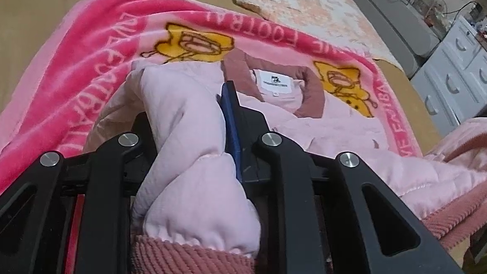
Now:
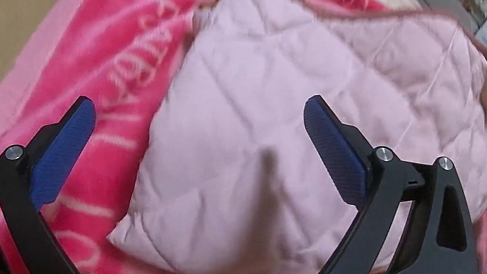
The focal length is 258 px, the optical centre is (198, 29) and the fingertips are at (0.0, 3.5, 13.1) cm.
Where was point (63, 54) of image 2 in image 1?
[44, 90]
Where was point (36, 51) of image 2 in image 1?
[26, 88]
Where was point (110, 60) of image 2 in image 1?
[74, 96]
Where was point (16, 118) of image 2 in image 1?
[16, 134]
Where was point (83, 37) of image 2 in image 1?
[57, 79]
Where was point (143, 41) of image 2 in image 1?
[96, 83]
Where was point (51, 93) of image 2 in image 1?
[38, 117]
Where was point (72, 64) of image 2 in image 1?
[50, 98]
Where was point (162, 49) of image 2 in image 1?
[109, 88]
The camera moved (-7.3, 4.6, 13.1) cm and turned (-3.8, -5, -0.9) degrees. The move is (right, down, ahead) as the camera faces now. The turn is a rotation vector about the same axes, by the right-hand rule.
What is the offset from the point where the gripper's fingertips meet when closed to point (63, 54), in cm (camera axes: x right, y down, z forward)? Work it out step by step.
Same point in image 1: (44, 90)
Lens distortion: too large to triangulate
Depth ≈ 26.3 cm
Right of the camera ≈ -15.3 cm
Down from the camera ≈ 2.8 cm
From the fingertips = (right, down, depth) - fingertips = (-15.3, 2.8, 26.3) - (0.0, 3.5, 13.1) = (-15.3, -0.7, 13.2) cm
Between the fingers? no
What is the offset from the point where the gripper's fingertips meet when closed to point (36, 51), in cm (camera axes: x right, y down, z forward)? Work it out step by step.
Same point in image 1: (26, 88)
Lens distortion: too large to triangulate
Depth ≈ 25.8 cm
Right of the camera ≈ -18.8 cm
Down from the camera ≈ 2.5 cm
From the fingertips = (right, down, depth) - fingertips = (-18.8, 2.5, 25.8) - (0.0, 3.5, 13.1) = (-18.8, -1.0, 12.7) cm
Between the fingers? no
